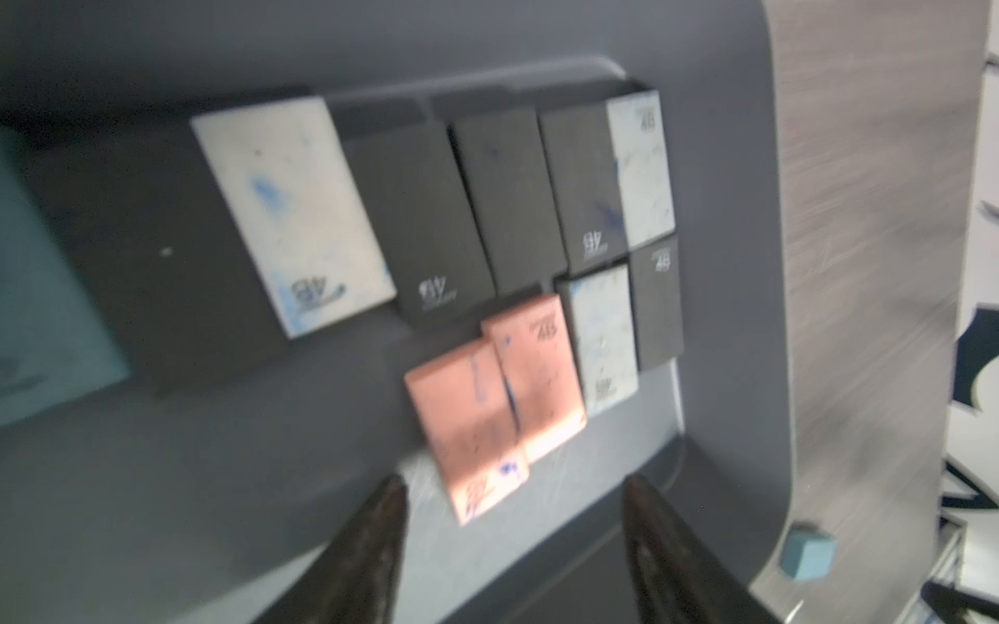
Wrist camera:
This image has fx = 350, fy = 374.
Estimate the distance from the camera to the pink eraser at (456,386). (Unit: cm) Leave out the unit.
9.3
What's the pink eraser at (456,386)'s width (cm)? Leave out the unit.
2.5
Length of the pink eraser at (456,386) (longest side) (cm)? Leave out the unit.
4.5
